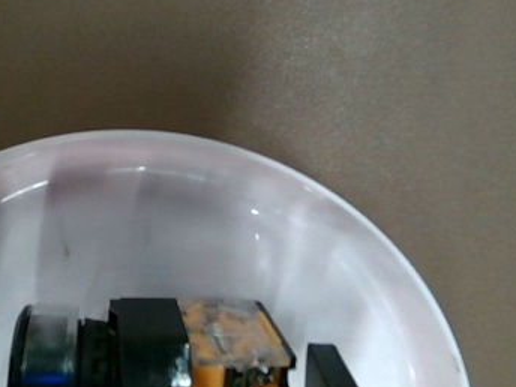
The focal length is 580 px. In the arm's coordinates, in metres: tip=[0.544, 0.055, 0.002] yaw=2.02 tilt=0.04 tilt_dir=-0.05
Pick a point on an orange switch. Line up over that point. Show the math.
Orange switch: pixel (198, 386)
Going straight down, the gripper lands at: (140, 357)
Error right in the image ≈ 0.015 m
Error up in the image ≈ 0.008 m, after correcting for the viewing angle (in raw pixels, the point is below the landing spot)
Image right, in the arm's axes = (cos(yaw), sin(yaw)) = (cos(2.02), sin(2.02)) = (-0.434, 0.901)
Image up, in the arm's axes = (-sin(yaw), cos(yaw)) = (-0.901, -0.434)
Move = error right · image right + error up · image up = 0.015 · (-0.434, 0.901) + 0.008 · (-0.901, -0.434) = (-0.014, 0.010) m
Goal = tip + move = (0.544, 0.055) + (-0.014, 0.010) = (0.530, 0.065) m
Distance to move = √((-0.014)² + 0.010²) = 0.017 m
Already lined up (within 0.02 m)? 0.017 < 0.02, so yes
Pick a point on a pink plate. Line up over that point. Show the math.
Pink plate: pixel (146, 182)
Going straight down, the gripper lands at: (140, 357)
Error right in the image ≈ 0.002 m
Error up in the image ≈ 0.050 m
Image right, in the arm's axes = (cos(yaw), sin(yaw)) = (cos(2.02), sin(2.02)) = (-0.434, 0.901)
Image up, in the arm's axes = (-sin(yaw), cos(yaw)) = (-0.901, -0.434)
Move = error right · image right + error up · image up = 0.002 · (-0.434, 0.901) + 0.050 · (-0.901, -0.434) = (-0.046, -0.020) m
Goal = tip + move = (0.544, 0.055) + (-0.046, -0.020) = (0.498, 0.035) m
Distance to move = √((-0.046)² + (-0.020)²) = 0.050 m
Already lined up (within 0.02 m)? 0.050 ≥ 0.02, so no
